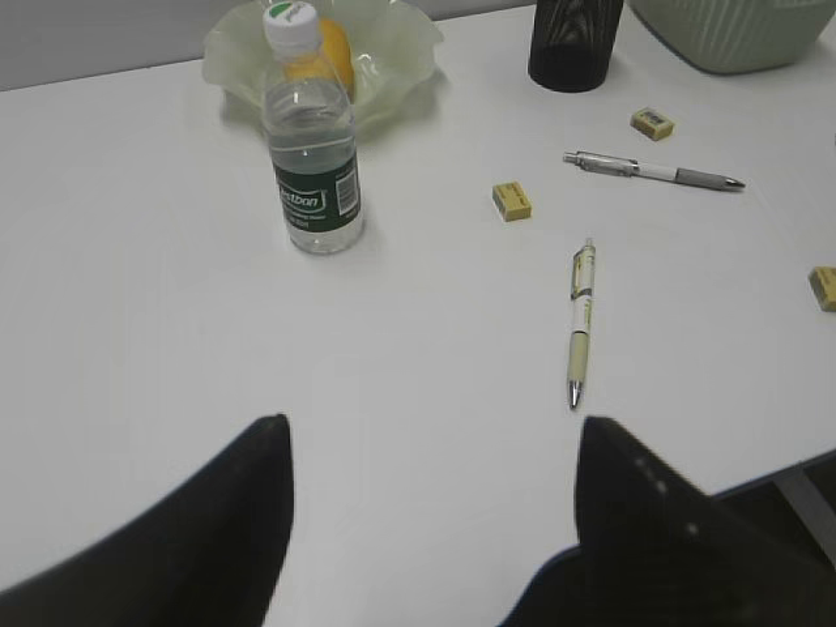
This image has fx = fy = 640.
According to the camera on the gripper, do we move up or down to point at the bottle?
[A] down
[B] up
Answer: [B] up
How far forward is the bottle, measured from the fingertips along where the gripper points?
[A] 12.3 in
[B] 18.4 in
[C] 27.4 in
Answer: [A] 12.3 in
Should the hand be moved left or right to match up with the bottle?
[A] right
[B] left
Answer: [B] left
